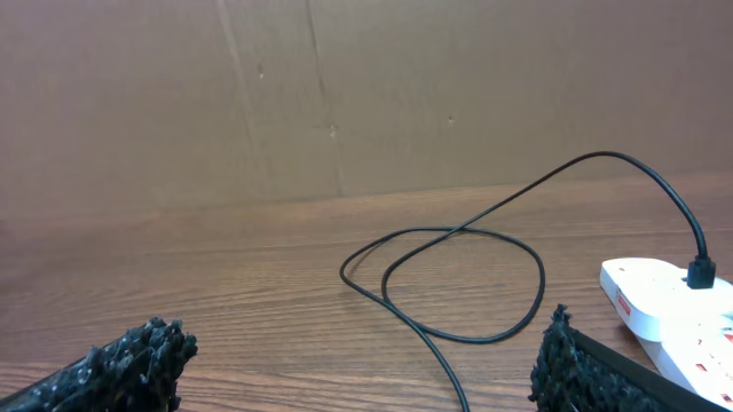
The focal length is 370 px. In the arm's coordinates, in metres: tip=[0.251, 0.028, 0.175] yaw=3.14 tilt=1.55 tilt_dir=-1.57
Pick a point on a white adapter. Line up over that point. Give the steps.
White adapter: at (678, 316)
Spot straight below the gripper: below the picture
Offset right in the picture ≈ 0.200 m
Offset up in the picture ≈ 0.127 m
Picture right, in the arm's axes = (cos(yaw), sin(yaw)) = (cos(3.14), sin(3.14)) = (-1.000, 0.002)
Picture up, in the arm's axes = (-sin(yaw), cos(yaw)) = (-0.002, -1.000)
Move = offset right · picture right + offset up · picture up = 0.200 · (-1.000, 0.002) + 0.127 · (-0.002, -1.000) = (-0.200, -0.127) m
New position = tip + move = (0.251, 0.028) + (-0.200, -0.127) = (0.051, -0.099) m
Length of the move = √((-0.200)² + (-0.127)²) = 0.237 m
Already lined up (within 0.02 m)? 0.237 ≥ 0.02, so no
